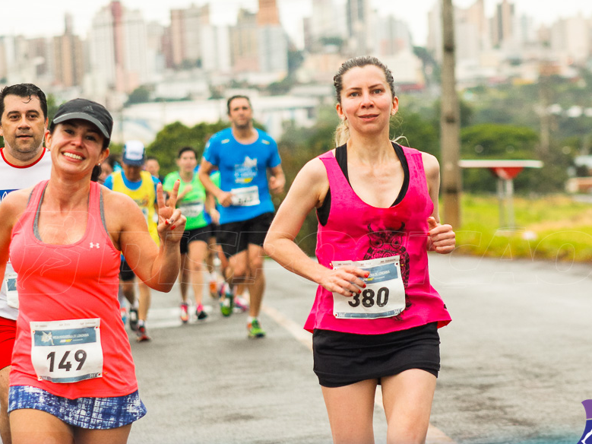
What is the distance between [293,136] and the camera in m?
69.8

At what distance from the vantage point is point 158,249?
11.7 feet

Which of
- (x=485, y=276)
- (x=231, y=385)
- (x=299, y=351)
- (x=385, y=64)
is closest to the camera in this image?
(x=385, y=64)

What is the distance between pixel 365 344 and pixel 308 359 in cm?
484

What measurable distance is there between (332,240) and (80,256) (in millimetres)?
958

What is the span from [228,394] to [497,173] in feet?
63.5

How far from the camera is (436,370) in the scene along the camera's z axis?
12.1 ft

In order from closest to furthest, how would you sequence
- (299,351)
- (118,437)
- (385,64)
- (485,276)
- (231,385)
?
(118,437) < (385,64) < (231,385) < (299,351) < (485,276)

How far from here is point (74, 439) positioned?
3.41 m

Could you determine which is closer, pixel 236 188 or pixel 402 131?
pixel 402 131

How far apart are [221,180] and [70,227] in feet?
22.0

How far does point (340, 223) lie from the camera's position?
3688 mm

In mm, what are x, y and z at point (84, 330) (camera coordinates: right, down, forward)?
(-733, 376, 3389)

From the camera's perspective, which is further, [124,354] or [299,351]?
[299,351]

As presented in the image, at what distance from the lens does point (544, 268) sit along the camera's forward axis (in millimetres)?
17034

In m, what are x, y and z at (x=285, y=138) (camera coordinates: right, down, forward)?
(-0.77, -6.01, 70.58)

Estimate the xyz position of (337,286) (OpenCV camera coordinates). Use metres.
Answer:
(0.15, 0.23, 3.54)

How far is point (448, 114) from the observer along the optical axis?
2343 cm

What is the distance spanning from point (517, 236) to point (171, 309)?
42.0ft

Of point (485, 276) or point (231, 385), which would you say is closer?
point (231, 385)

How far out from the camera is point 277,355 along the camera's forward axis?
344 inches

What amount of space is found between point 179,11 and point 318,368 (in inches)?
1150

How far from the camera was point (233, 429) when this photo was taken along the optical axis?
5.95m
